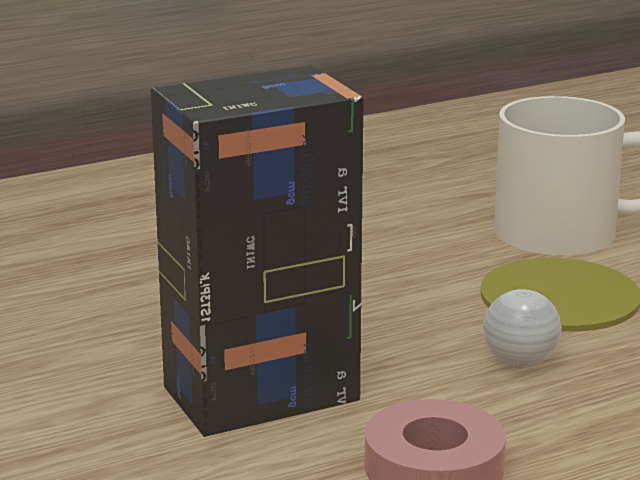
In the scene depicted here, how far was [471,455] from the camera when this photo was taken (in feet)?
2.49

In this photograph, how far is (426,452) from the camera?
2.498 feet

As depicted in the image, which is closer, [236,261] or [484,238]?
[236,261]

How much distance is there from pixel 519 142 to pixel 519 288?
99 millimetres

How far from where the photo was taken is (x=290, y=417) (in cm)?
83.0

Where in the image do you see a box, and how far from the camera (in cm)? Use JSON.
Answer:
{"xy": [259, 245], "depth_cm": 78.4}

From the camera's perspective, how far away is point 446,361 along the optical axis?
0.89 metres

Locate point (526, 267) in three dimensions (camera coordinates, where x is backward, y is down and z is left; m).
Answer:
(-0.995, 0.017, -0.129)

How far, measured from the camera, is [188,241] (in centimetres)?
77.9

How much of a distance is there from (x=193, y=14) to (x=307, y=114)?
0.51 m

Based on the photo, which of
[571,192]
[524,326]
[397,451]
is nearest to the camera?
[397,451]

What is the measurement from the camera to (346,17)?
131.9 centimetres

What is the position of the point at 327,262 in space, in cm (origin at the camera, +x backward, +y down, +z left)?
(-80.5, 1.1, -0.4)

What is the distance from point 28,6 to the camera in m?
1.19

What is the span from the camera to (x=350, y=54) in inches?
52.52

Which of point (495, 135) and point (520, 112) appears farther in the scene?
point (495, 135)

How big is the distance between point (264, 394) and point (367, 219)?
0.925 feet

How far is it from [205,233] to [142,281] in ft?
0.74
